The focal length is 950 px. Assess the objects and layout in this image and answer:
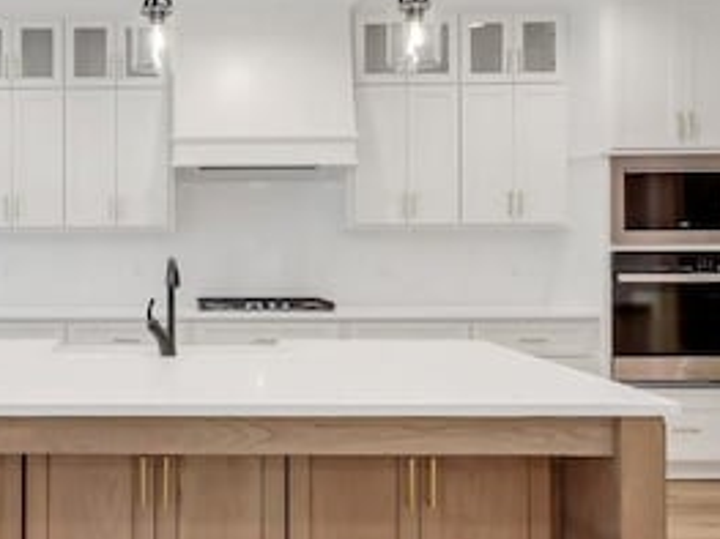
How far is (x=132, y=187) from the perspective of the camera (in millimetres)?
5173

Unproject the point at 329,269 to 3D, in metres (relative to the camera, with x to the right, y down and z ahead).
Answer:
(-0.20, 0.00, 5.71)

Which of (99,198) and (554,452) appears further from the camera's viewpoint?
(99,198)

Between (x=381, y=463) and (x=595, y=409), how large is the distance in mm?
559

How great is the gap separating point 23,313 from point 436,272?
95.2 inches

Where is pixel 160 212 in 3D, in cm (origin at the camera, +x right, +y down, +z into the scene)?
(-112, -32, 522)

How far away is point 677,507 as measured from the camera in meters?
4.86

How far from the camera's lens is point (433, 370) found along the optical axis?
2731 mm

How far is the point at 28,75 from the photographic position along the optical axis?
505cm

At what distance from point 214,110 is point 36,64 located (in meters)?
1.05

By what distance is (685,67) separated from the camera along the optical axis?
543 centimetres

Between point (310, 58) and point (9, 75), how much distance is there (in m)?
1.67

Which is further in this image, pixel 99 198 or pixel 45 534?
pixel 99 198

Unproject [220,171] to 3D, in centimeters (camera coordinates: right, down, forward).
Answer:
(-78, -55, 523)

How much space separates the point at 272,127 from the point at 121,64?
3.05 feet

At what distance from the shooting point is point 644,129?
5380 millimetres

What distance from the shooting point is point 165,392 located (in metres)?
2.25

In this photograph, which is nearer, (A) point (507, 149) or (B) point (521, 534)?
(B) point (521, 534)

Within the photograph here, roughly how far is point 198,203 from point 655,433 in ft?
12.0

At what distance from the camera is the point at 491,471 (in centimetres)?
261

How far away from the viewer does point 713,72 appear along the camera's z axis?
5447 millimetres
